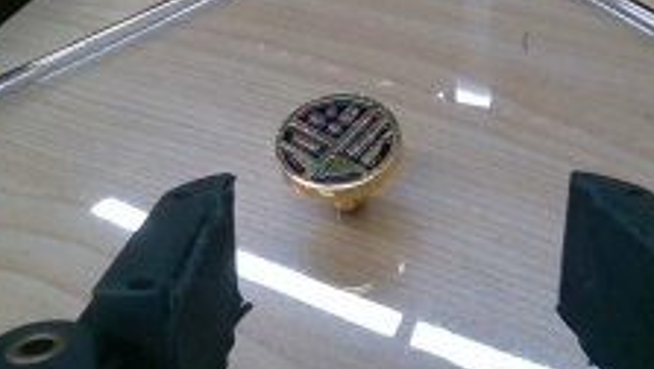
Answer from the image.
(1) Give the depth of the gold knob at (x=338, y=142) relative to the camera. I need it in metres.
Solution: 0.164 metres.
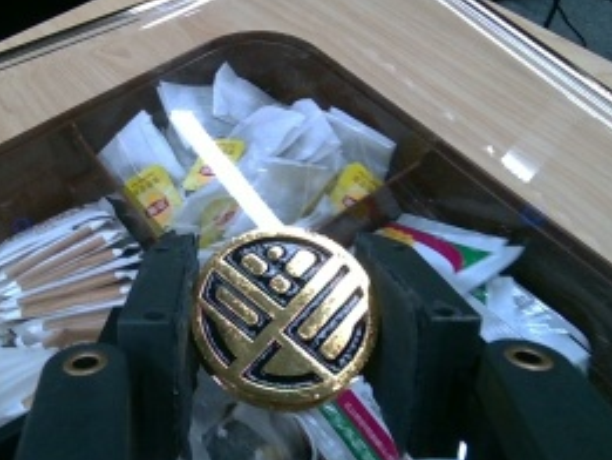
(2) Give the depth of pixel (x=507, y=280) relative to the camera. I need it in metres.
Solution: 0.217 metres.
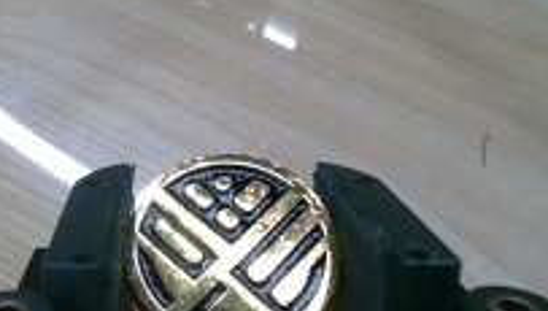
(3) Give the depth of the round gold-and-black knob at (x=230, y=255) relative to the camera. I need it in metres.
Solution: 0.087 metres.
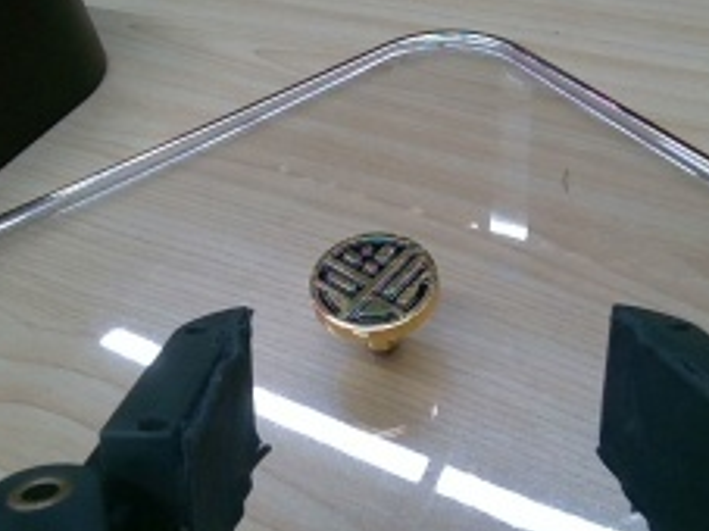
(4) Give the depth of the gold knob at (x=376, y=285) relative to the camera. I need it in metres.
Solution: 0.171 metres.
